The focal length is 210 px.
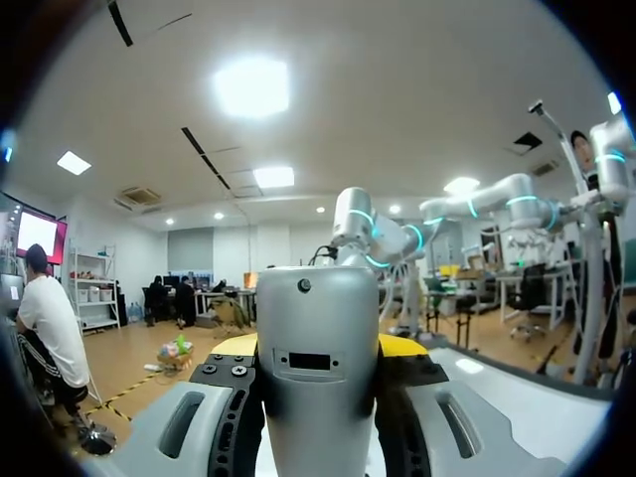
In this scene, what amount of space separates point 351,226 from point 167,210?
15.152 ft

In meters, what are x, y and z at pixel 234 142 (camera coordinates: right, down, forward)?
(-1.065, -1.237, 2.138)

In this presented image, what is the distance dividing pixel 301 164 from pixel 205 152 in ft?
4.529

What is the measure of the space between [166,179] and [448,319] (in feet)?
17.489

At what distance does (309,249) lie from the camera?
16.343 ft

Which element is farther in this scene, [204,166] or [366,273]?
[204,166]

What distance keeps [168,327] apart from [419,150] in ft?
18.373

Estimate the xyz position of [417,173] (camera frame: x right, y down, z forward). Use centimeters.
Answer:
(161.9, -124.4, 319.6)

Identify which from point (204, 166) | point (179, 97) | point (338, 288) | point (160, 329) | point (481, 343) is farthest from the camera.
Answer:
point (160, 329)

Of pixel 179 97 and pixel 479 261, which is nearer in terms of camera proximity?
pixel 179 97

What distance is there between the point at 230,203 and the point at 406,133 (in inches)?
130.85

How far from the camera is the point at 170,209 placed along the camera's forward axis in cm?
355.7

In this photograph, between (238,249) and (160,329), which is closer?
(160,329)

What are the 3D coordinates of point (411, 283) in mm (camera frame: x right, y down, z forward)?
(977, 416, 2154)

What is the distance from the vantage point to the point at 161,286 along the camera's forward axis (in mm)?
3825

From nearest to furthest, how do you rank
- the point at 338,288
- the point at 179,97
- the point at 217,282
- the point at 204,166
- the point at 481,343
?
the point at 338,288 → the point at 179,97 → the point at 481,343 → the point at 204,166 → the point at 217,282

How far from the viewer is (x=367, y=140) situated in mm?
2360

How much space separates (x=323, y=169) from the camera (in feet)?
10.140

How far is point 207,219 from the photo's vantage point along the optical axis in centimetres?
444.2

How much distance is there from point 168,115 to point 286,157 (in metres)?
1.674

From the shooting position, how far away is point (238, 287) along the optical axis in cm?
455.9

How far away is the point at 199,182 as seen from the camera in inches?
114.18

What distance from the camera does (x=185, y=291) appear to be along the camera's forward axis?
4.007m
